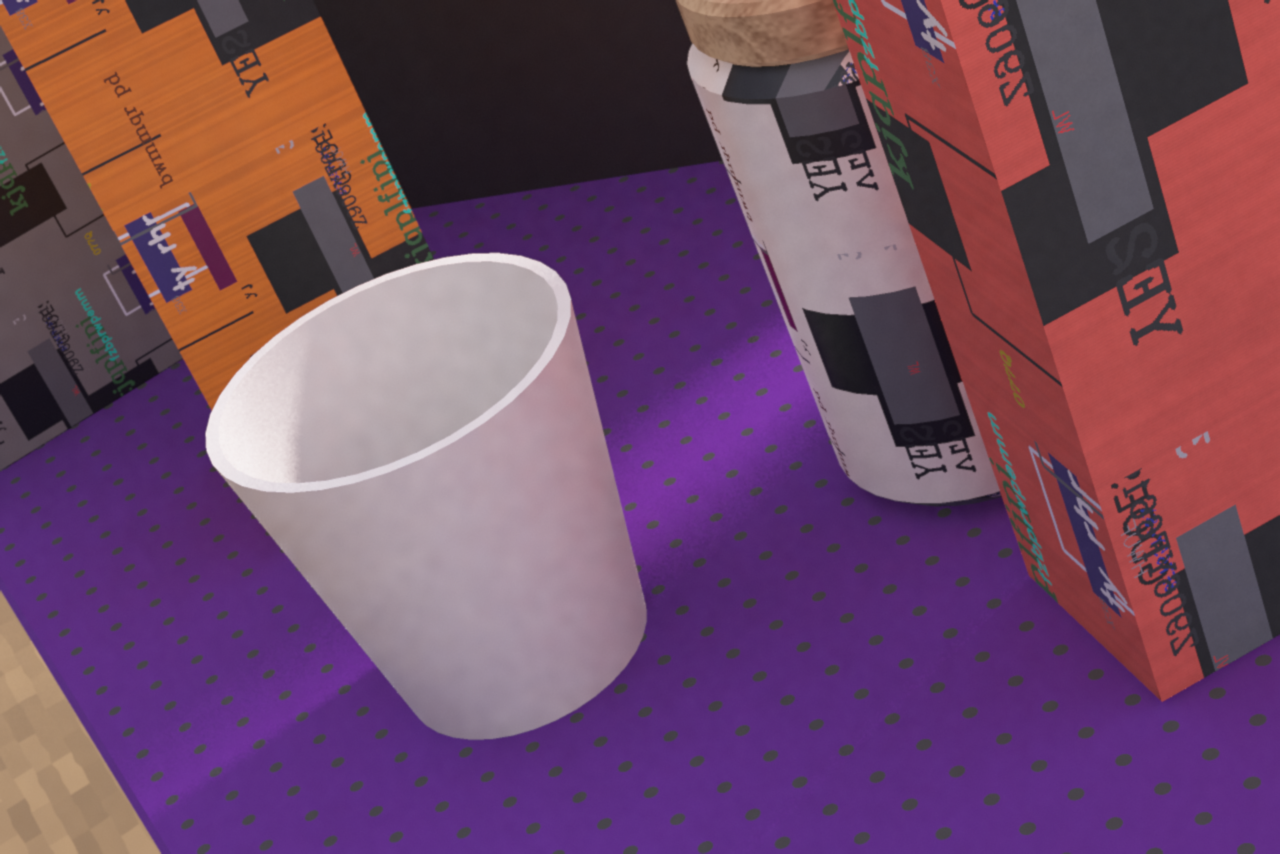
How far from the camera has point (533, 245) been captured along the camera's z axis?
74.6 centimetres

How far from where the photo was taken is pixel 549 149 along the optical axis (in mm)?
765

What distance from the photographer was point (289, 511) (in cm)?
51.0

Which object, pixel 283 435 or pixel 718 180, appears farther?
pixel 718 180

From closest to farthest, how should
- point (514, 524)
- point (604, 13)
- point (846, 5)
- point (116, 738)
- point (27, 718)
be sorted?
point (846, 5)
point (514, 524)
point (116, 738)
point (604, 13)
point (27, 718)

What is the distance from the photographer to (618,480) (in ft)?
2.04

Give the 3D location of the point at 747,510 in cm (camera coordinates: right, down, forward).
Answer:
(2.6, 2.0, 59.2)

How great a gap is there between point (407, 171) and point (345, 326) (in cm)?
22.7

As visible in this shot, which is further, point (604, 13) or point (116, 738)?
point (604, 13)

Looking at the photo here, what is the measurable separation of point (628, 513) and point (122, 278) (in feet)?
0.72

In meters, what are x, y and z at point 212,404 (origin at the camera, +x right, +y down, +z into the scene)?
(-0.110, -0.006, 0.622)

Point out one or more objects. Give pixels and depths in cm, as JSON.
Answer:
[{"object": "cup", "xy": [462, 523], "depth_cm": 51.0}]

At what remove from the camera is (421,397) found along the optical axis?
0.58m

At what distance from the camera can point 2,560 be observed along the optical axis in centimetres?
70.2

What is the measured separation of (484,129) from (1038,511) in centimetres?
31.8

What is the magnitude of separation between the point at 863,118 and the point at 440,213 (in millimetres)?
308

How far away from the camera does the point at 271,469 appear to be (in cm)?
55.3

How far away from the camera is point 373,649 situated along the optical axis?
545mm
